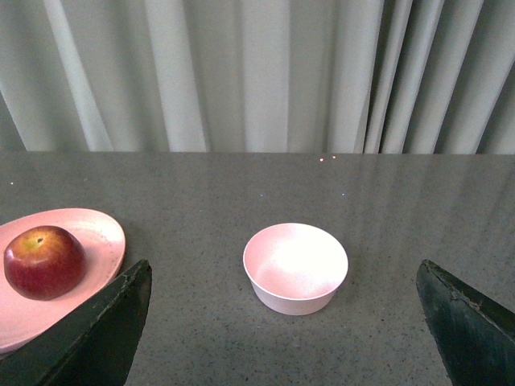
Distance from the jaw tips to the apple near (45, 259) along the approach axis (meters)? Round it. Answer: 0.20 meters
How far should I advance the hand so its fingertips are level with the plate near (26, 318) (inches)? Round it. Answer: 6 inches
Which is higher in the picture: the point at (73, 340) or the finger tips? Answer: the finger tips
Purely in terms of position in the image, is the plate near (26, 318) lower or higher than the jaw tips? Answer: lower
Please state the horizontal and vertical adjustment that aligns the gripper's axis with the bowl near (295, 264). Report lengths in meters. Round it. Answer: 0.04 meters to the right, 0.22 meters down
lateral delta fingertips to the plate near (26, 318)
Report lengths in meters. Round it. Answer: 0.27 meters to the left
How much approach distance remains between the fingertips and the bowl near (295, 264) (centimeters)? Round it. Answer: 25 centimeters
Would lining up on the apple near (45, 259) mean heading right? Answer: no
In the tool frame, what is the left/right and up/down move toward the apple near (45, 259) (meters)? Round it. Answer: 0.25 meters to the left, 0.17 meters down
